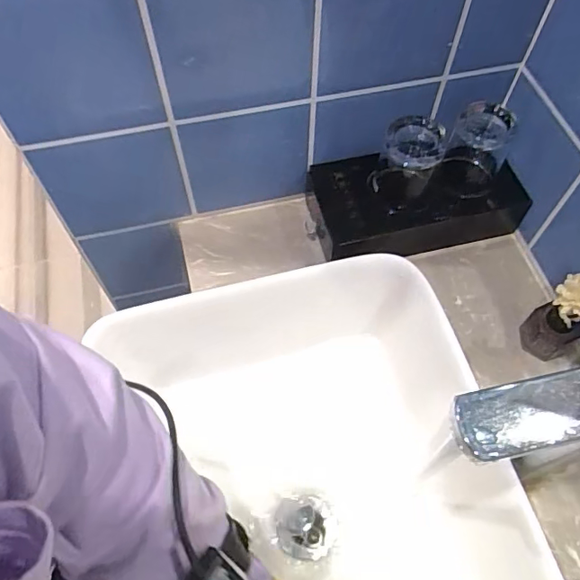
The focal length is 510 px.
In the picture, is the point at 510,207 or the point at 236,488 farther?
the point at 510,207

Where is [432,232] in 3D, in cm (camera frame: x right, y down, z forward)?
(16.7, -6.7, 59.9)

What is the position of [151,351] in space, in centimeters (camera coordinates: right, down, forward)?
(-14.7, 6.5, 54.9)

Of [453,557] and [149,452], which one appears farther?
[453,557]

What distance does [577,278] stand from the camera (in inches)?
18.23

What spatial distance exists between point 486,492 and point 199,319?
0.327 m

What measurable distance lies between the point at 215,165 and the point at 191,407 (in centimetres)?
32.5

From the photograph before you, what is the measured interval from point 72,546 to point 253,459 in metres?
0.275

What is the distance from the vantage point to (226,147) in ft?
2.234

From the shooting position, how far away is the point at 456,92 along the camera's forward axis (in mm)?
582

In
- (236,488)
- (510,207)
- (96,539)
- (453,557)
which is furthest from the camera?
(510,207)

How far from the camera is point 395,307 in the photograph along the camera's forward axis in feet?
1.881

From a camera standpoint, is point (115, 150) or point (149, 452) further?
point (115, 150)

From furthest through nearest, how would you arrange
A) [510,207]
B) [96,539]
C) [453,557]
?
[510,207] > [453,557] > [96,539]

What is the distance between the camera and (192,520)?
32.5 centimetres

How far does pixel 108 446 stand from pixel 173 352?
283 millimetres

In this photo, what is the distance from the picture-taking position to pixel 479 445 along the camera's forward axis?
0.959ft

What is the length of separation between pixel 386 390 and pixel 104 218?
1.271 ft

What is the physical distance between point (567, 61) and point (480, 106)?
10.7 centimetres

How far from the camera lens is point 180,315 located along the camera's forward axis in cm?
54.1

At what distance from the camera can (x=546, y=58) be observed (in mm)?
564

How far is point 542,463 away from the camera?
425 millimetres

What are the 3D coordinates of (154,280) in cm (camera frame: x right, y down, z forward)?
(-17.7, -1.3, 67.6)
